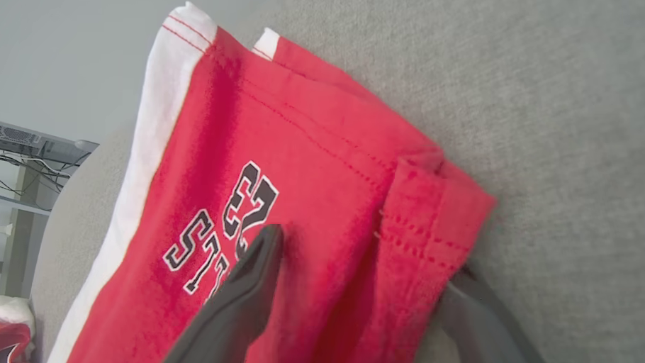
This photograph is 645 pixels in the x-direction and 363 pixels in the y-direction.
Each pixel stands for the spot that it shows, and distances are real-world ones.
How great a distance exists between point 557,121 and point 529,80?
0.012m

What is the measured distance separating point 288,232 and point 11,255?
199.8cm

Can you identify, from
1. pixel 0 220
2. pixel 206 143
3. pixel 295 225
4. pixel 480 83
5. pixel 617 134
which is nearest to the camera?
pixel 617 134

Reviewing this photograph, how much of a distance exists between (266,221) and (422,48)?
7.1 centimetres

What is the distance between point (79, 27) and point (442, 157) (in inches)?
25.75

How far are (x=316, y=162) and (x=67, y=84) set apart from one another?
2.499 feet

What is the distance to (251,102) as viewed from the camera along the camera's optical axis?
0.136 m

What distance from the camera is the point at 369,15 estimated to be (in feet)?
0.392

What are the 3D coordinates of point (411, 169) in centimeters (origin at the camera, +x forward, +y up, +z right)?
(8.3, 0.3, 2.2)

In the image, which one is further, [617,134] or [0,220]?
[0,220]

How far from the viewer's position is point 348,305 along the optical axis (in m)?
0.091

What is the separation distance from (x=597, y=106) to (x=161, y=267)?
146 millimetres

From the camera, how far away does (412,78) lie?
98 millimetres

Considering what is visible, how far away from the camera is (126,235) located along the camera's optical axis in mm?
162

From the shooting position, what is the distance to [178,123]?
145mm

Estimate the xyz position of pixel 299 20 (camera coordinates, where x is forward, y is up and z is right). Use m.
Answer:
(0.151, 0.067, -0.009)

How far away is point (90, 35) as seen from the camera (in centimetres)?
57.1

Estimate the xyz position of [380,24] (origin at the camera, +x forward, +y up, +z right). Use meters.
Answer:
(0.115, 0.051, 0.019)

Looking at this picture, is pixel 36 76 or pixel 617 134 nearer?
pixel 617 134

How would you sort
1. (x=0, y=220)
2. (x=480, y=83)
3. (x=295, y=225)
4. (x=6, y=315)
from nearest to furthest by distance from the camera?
(x=480, y=83) → (x=295, y=225) → (x=6, y=315) → (x=0, y=220)

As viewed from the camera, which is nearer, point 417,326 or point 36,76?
point 417,326

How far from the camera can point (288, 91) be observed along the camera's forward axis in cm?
12.5

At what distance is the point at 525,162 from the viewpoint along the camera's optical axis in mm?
71
